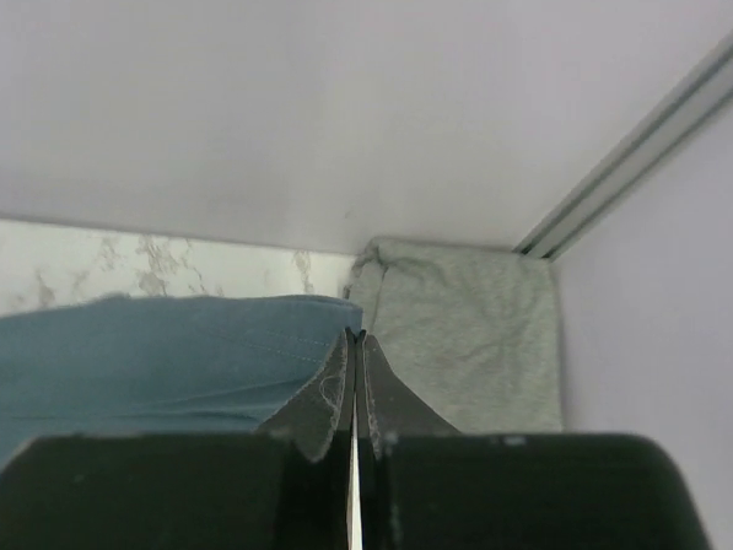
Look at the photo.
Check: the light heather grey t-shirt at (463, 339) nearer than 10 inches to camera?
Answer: No
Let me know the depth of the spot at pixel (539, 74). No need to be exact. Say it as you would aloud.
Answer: Fourteen inches
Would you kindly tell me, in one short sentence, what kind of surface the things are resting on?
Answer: They are on a white surface with a brownish, marble-like pattern.
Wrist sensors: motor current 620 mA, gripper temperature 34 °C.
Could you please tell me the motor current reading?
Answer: It is 620 mA.
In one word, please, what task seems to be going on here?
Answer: Folding
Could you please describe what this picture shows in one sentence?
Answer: A black two-fingered gripper is at the edge of a piece of blue fabric, with a folded grey cloth beside it on a pale, marble-patterned surface.
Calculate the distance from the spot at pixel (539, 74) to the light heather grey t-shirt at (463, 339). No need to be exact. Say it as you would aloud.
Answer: Ten inches
